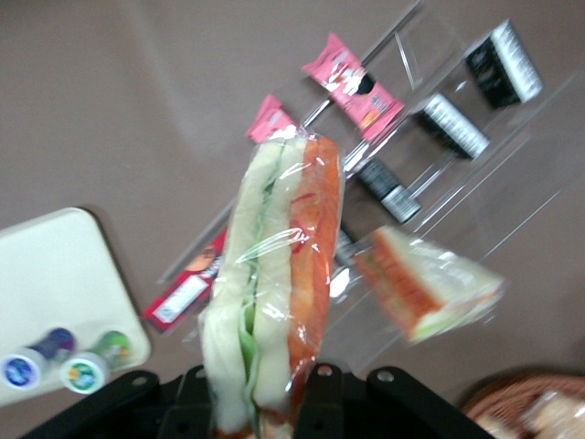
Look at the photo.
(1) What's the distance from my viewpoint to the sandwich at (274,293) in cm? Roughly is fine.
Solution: Depth: 13cm.
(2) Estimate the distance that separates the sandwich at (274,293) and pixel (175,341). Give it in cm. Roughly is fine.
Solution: Roughly 50cm in a straight line.
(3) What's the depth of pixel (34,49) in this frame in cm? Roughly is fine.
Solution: The depth is 49cm.
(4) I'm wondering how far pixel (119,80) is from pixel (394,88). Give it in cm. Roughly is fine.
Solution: They're about 38cm apart.
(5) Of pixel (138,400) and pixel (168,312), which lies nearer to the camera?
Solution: Pixel (138,400), it seems.
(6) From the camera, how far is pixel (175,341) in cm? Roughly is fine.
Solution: Around 56cm.
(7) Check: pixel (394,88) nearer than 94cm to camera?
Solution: yes
